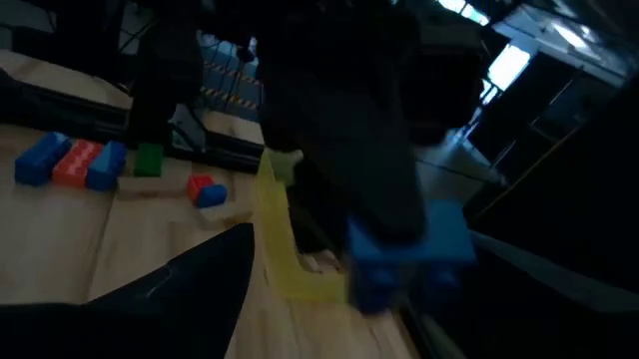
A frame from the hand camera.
If the two vertical halves of the frame changed places, would the smooth blue block near <107, 165> be found to the right of the centre line? -> yes
If I tell the robot to shift its gripper leftward in the camera frame, will that help it reach the small blue brick near <36, 161>? -> yes
To push the smooth blue block near <107, 165> off the farther of the photo's left and right edges, which side of it do I poke, left or right? -> left
